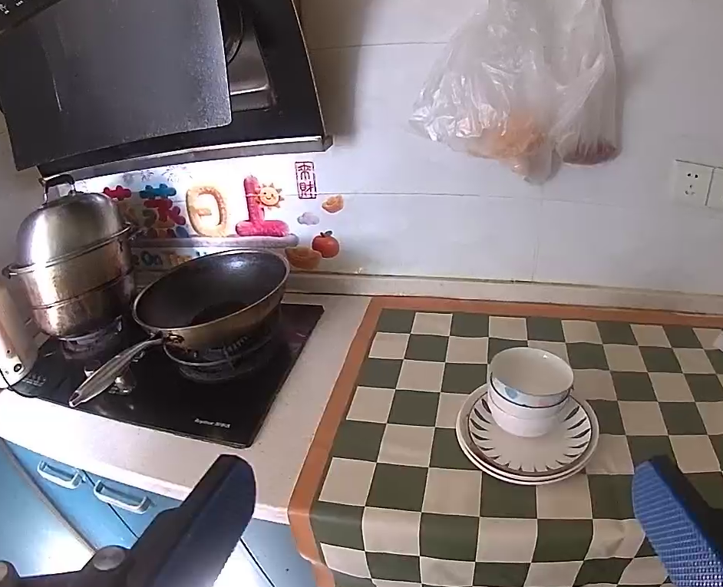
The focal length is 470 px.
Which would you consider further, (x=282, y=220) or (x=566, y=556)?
(x=282, y=220)

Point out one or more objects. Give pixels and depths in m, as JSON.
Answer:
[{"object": "green-and-white checked cloth", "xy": [708, 415], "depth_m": 0.607}]

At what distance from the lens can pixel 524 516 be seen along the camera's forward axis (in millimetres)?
528

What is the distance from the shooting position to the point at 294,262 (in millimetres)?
1068

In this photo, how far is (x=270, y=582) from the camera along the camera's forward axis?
767 mm

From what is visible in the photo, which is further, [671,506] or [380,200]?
[380,200]

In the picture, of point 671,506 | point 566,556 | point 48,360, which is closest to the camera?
point 671,506

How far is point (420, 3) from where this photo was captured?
71.2 cm

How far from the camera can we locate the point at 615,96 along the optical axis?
0.667m

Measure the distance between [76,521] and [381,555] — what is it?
0.882 meters

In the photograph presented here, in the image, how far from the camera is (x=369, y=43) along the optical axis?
773 millimetres

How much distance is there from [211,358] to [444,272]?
506mm

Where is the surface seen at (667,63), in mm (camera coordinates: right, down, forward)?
(523, -430, 637)

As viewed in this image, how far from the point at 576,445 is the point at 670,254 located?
1.696 feet

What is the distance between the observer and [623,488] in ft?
1.744

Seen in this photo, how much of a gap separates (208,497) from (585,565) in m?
0.620

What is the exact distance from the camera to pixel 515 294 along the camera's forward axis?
959mm

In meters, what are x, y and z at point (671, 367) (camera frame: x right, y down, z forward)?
(0.569, 0.134, 0.723)
